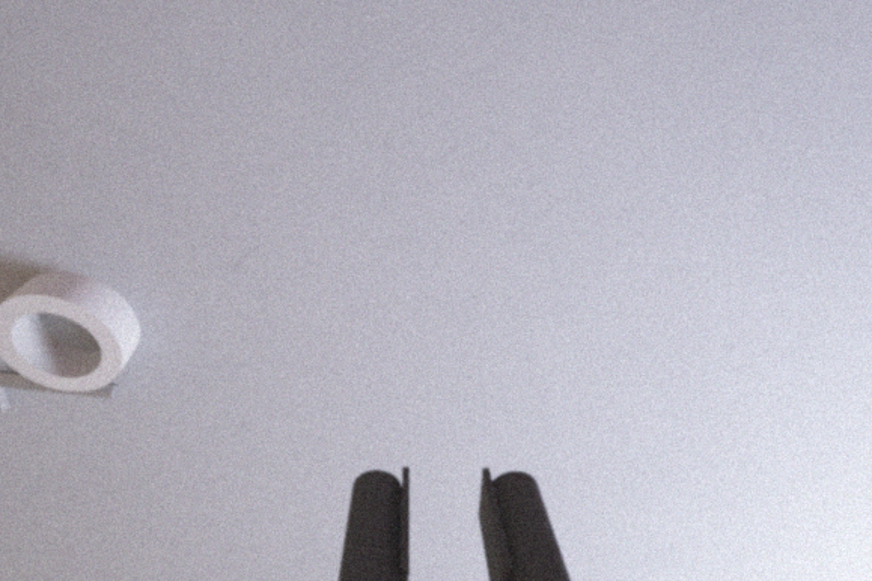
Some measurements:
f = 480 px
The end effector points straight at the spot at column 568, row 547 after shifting 0.104 meters to the right and 0.194 meters down.
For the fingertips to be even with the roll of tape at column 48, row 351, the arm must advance 0.092 meters.
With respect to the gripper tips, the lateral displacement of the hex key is 0.187 meters to the left.
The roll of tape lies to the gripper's left.
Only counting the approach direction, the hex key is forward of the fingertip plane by 0.095 meters.
